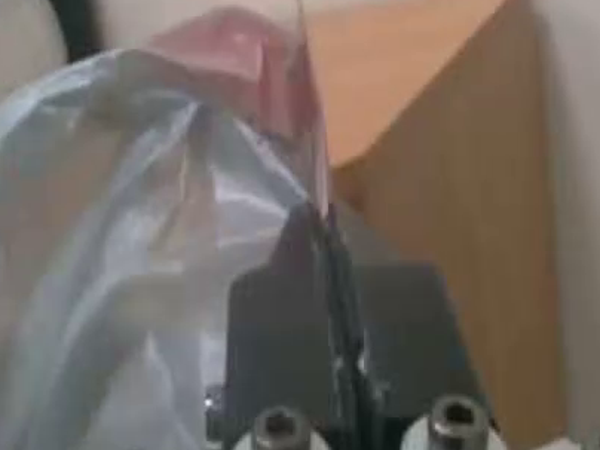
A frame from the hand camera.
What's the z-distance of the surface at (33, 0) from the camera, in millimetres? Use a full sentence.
The range from the camera to the surface at (33, 0) is 758 millimetres.
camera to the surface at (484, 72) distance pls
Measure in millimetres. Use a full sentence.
Along the camera's viewing axis, the surface at (484, 72) is 488 millimetres out.
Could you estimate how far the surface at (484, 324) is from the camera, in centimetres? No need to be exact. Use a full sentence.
The z-distance from the camera to the surface at (484, 324) is 49 centimetres.
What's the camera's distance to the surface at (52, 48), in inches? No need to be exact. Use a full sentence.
Measured from the camera, the surface at (52, 48) is 31 inches away.
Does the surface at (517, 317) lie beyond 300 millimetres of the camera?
yes
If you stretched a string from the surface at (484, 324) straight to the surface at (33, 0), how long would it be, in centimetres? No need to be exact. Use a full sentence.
The distance from the surface at (484, 324) to the surface at (33, 0) is 54 centimetres.
